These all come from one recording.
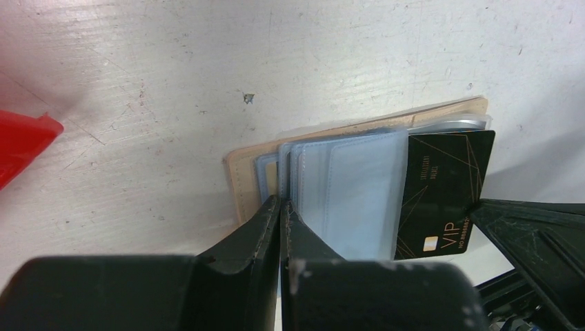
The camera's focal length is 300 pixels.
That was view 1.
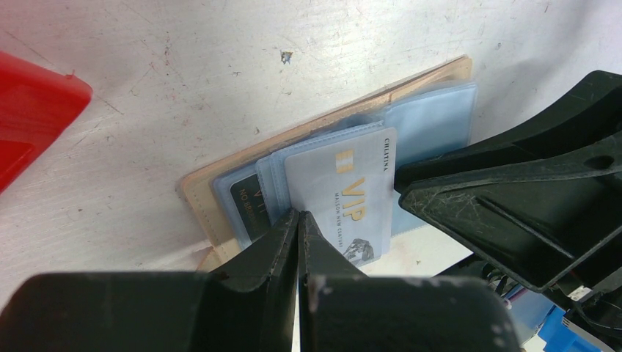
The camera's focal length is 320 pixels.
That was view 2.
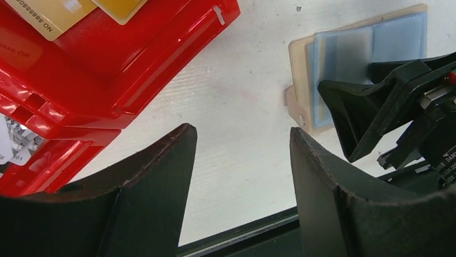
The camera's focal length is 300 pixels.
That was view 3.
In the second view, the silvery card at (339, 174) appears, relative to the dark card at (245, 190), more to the right.
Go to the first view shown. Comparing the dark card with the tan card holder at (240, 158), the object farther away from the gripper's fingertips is the dark card.
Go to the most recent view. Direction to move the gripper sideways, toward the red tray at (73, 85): left.
